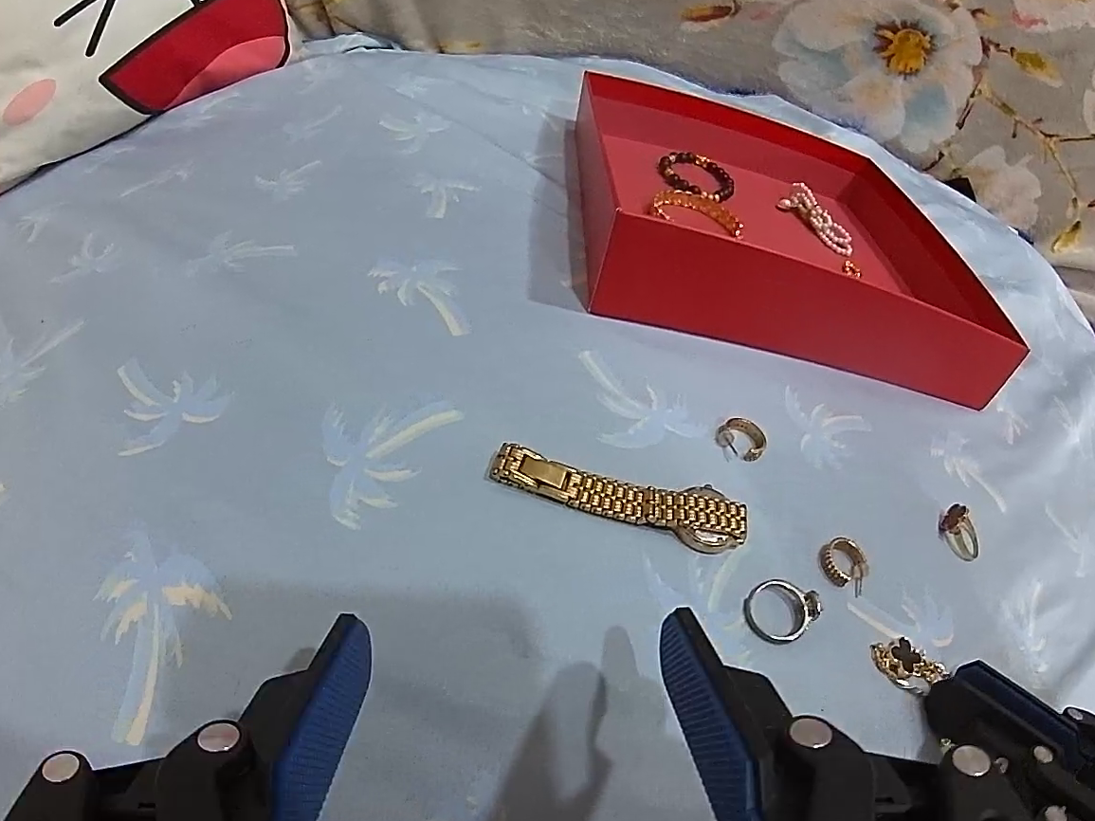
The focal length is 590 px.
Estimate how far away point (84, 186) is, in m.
0.268
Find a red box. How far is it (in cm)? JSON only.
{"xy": [749, 298], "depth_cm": 21.8}
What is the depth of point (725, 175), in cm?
35.4
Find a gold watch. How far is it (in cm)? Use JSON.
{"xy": [621, 501], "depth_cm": 17.2}
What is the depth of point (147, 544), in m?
0.140
